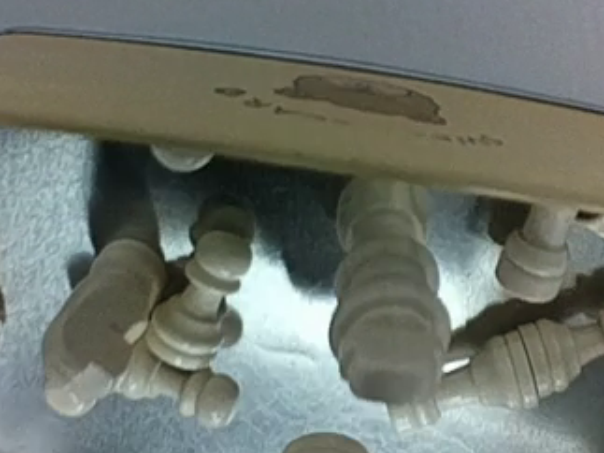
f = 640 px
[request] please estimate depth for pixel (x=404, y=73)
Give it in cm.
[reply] 11.8 centimeters.
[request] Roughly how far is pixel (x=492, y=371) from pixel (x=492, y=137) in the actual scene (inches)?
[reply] 2.3 inches.
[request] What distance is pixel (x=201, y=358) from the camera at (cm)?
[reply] 12.7 centimeters.
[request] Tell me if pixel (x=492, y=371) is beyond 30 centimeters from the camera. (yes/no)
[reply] No.
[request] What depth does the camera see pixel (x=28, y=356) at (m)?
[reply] 0.152 meters.
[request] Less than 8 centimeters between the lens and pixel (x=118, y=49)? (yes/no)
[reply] No.
